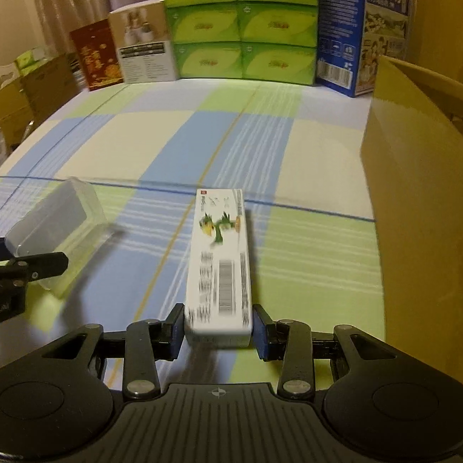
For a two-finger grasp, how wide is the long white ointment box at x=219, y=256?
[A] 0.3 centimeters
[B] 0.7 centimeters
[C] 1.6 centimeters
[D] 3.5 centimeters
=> [D]
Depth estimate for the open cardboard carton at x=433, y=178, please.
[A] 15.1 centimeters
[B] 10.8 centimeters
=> [B]
